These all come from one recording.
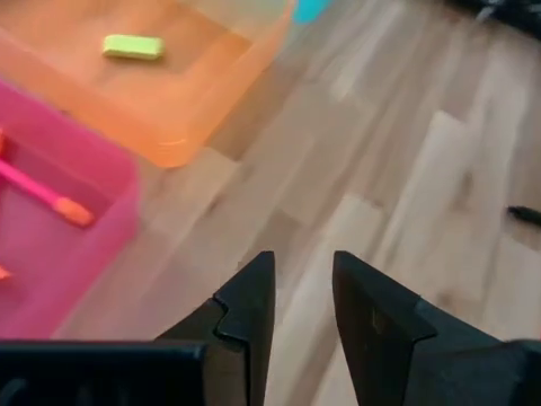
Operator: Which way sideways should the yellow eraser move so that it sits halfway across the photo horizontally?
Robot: right
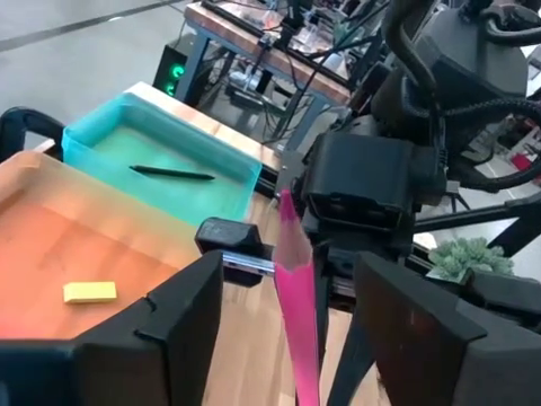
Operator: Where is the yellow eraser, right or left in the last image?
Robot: left
